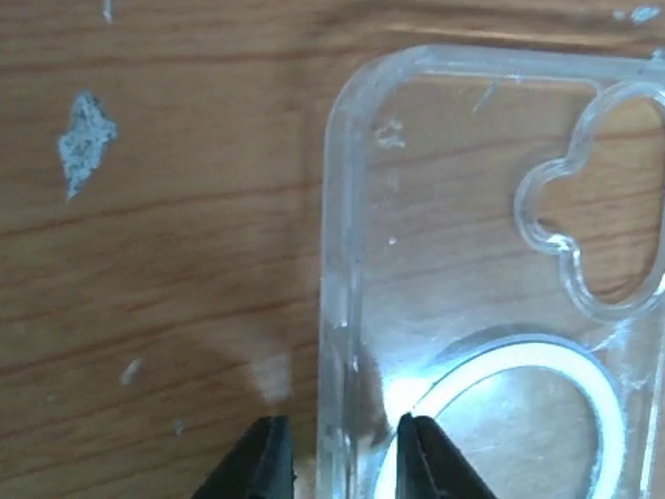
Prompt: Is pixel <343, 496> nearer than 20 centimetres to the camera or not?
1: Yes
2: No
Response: 1

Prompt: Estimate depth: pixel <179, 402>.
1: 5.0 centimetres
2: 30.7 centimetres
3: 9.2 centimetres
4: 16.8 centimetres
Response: 3

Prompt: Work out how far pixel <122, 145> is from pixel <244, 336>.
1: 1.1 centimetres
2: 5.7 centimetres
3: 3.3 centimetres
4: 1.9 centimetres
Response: 3

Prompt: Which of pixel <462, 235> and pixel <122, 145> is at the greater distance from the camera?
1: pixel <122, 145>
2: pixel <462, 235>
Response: 2

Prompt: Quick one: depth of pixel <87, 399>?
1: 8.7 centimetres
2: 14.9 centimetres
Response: 1

